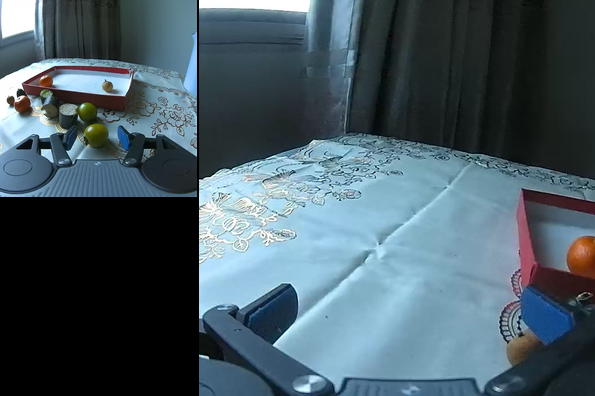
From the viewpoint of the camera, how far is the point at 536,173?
0.572 metres

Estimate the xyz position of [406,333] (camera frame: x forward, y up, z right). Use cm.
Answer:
(20.2, -8.5, 0.6)

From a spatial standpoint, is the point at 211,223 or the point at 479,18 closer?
the point at 211,223

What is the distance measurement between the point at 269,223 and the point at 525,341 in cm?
25.5

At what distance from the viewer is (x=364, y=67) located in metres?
0.729

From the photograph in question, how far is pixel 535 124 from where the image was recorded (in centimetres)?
126.4

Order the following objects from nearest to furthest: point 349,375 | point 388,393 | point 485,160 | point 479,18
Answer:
point 388,393
point 349,375
point 485,160
point 479,18

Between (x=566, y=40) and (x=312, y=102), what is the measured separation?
0.974 metres

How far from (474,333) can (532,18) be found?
1301 millimetres

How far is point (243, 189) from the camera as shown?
0.390 meters

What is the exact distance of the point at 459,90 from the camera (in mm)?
927

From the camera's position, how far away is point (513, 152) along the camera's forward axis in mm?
1300

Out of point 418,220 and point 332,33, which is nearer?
point 418,220

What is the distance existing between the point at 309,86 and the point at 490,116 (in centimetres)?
67.6

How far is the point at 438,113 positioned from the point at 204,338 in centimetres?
88.5

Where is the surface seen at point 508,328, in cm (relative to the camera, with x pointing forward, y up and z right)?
(21.0, -8.9, 7.5)

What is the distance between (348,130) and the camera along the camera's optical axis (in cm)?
76.6

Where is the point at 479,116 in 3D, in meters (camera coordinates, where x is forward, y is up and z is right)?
(0.995, 0.250, 0.250)

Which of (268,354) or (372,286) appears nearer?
(268,354)

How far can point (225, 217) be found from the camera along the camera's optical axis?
1.050 ft

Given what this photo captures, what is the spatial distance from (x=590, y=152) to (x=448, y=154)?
809mm

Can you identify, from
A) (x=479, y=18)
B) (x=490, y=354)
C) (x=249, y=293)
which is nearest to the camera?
(x=490, y=354)

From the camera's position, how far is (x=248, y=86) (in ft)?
2.432
